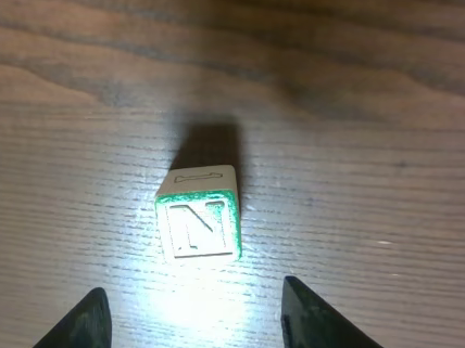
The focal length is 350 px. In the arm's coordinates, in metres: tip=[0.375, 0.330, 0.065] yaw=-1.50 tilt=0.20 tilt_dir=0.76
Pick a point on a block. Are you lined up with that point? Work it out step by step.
Block: pixel (197, 204)
Going straight down, the gripper lands at: (199, 247)
Gap right in the picture ≈ -0.001 m
Gap up in the picture ≈ 0.018 m
Picture right, in the arm's axes = (cos(yaw), sin(yaw)) = (cos(-1.50), sin(-1.50)) = (0.071, -0.997)
Picture up, in the arm's axes = (-sin(yaw), cos(yaw)) = (0.997, 0.071)
Move = gap right * picture right + gap up * picture up = -0.001 * (0.071, -0.997) + 0.018 * (0.997, 0.071) = (0.018, 0.002) m
Goal = tip + move = (0.375, 0.330) + (0.018, 0.002) = (0.393, 0.332) m
Length of the move = sqrt(0.018^2 + 0.002^2) = 0.018 m
Lined up (within 0.02 m)? 0.018 < 0.02, so yes
